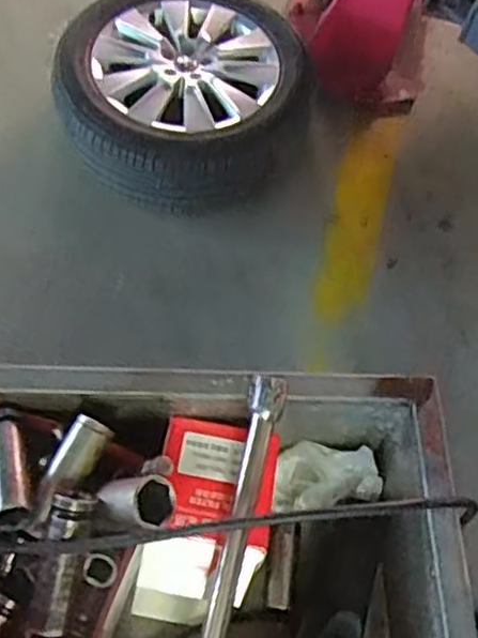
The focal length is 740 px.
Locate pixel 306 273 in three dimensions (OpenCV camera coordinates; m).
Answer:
(0.164, -0.112, 1.804)

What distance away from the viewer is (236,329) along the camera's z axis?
1809 mm

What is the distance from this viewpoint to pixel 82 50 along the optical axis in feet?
5.501

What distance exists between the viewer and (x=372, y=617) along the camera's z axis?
1.830ft

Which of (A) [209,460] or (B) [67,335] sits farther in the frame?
(B) [67,335]

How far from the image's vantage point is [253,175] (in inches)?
65.65

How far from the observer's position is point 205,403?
1.706 feet

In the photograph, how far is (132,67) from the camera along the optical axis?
66.33 inches

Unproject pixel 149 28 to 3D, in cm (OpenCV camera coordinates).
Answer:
(-21.8, -70.3, 174.5)

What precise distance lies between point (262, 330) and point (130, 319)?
1.047 ft

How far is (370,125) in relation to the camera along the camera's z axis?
6.257 feet

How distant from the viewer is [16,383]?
0.502 meters

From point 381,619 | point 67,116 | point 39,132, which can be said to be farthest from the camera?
point 39,132

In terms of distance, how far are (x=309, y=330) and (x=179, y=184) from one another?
48.1cm

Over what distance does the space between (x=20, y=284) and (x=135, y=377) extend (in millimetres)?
1285

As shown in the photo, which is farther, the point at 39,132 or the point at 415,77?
the point at 415,77

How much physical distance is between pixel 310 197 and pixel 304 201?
19 millimetres

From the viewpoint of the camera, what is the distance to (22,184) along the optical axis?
1.761 m

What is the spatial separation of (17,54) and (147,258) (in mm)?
785

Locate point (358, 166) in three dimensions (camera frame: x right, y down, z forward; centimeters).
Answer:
(30.0, -38.2, 183.5)

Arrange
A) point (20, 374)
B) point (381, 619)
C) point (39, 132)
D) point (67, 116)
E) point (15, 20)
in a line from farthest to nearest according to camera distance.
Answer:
point (15, 20)
point (39, 132)
point (67, 116)
point (381, 619)
point (20, 374)

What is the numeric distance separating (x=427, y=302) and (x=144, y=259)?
0.687 meters

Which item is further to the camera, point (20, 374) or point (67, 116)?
point (67, 116)
